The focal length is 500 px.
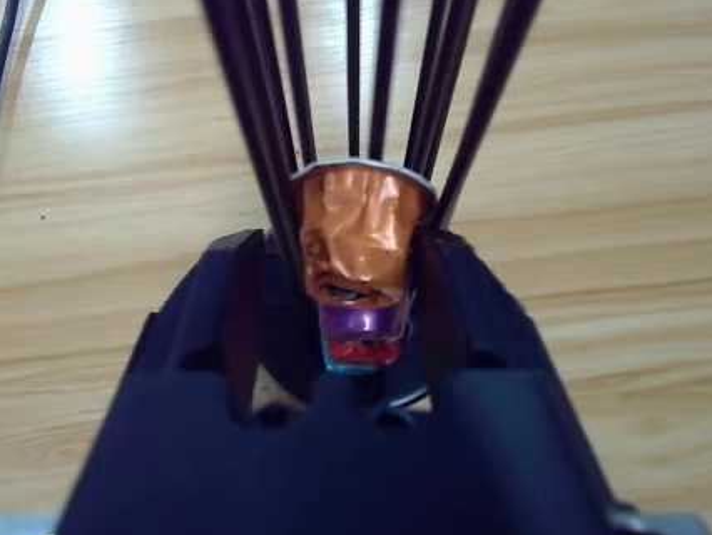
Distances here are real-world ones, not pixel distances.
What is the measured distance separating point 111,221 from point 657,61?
1.070 ft

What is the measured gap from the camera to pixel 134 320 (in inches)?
9.35

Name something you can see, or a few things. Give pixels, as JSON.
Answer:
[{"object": "orange capsule", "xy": [361, 234]}]

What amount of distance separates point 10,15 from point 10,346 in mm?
216

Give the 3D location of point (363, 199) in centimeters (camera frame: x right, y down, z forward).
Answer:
(0.2, -1.4, 10.1)

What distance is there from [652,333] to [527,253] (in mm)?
67

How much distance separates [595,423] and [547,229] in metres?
0.095

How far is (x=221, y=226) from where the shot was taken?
0.841 ft

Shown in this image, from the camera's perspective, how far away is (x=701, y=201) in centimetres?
26.5

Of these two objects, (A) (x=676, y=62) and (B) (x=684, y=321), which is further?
(A) (x=676, y=62)

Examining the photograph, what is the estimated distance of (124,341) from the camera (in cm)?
23.3

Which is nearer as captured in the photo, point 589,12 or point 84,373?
point 84,373

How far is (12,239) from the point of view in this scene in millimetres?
252

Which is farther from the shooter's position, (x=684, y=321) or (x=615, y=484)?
(x=684, y=321)

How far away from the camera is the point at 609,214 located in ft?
0.857

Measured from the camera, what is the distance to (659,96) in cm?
28.9

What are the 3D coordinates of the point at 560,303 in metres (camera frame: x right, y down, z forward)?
(0.098, 0.017, 0.244)

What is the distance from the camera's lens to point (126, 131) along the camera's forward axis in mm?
278
